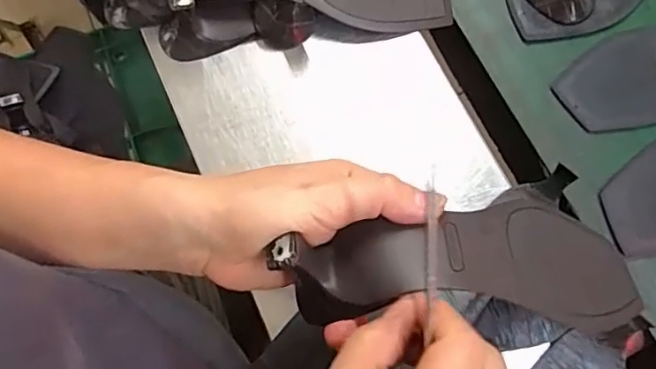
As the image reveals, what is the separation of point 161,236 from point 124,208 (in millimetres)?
22

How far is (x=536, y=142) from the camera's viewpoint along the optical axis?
42.3 cm

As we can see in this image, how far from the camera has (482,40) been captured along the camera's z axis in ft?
1.455

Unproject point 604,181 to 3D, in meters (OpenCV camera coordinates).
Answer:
(0.210, -0.002, 0.405)

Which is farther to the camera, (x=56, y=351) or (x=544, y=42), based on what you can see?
(x=544, y=42)

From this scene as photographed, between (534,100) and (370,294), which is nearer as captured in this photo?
(370,294)

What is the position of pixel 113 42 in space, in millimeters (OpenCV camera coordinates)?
(-259, -174, 702)

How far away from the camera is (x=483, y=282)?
25.3 cm

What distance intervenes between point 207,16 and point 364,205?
0.824 feet

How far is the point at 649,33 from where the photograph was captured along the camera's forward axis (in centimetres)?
43.4

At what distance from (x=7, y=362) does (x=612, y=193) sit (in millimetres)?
379

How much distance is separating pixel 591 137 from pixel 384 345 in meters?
0.275

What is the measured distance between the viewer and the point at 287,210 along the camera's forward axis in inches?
9.85

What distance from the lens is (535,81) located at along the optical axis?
1.419ft

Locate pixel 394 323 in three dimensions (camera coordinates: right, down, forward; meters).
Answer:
(0.029, 0.058, 0.238)

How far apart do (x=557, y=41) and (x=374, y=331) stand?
1.039 ft

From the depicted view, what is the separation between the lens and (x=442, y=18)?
43.7 cm

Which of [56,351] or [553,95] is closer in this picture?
[56,351]

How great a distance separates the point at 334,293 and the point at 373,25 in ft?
0.779

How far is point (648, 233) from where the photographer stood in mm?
391

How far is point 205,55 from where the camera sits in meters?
0.439
